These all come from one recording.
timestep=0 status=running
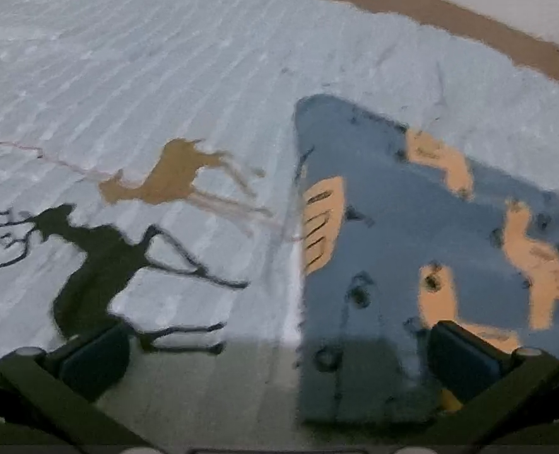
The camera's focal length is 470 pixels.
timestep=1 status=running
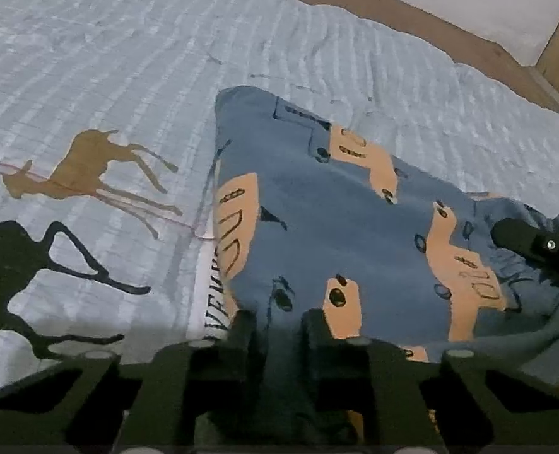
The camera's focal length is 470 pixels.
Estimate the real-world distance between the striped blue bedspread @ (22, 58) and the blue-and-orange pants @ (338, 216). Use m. About 0.246 m apart.
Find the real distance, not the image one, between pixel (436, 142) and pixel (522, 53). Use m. I'd say 1.302 m.
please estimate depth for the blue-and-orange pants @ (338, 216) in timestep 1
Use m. It's about 0.215 m away.
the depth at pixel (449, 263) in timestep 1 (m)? About 0.224 m.
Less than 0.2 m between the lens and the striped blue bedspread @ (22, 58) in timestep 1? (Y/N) N
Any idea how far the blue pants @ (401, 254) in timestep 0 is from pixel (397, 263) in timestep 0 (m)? Estimated: 0.006 m.
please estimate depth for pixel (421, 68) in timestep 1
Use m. 0.483 m, roughly.
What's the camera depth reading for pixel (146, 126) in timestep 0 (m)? Close to 0.265 m.
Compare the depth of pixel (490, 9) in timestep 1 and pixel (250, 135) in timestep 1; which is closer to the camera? Pixel (250, 135) in timestep 1 is closer.
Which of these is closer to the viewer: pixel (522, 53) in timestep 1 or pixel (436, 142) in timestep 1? Pretty sure it's pixel (436, 142) in timestep 1.
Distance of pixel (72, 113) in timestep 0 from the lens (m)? Its depth is about 0.262 m.
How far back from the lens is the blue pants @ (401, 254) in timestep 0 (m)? That's 0.191 m.
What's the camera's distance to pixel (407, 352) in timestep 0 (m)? 0.159 m, roughly.
